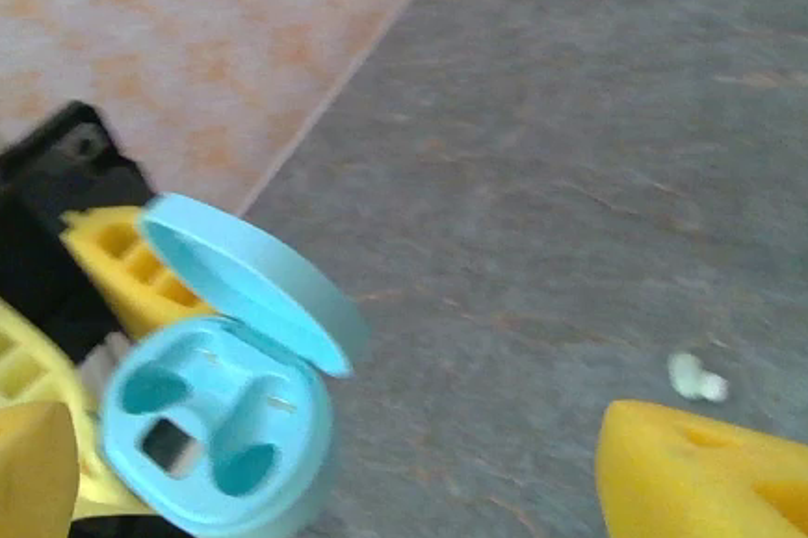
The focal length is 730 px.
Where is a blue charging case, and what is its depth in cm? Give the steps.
Position in the image: (218, 423)
Edge pixels: (187, 531), (265, 235)
Apparent size = sqrt((265 - 187)^2 + (531 - 235)^2) = 306 px
Actual size: about 5.8 cm
Depth = focal length * actual size / apparent size = 730 * 5.8 / 306 = 13.8 cm
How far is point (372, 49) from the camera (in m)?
0.738
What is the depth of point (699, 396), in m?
0.341
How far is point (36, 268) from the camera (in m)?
0.210
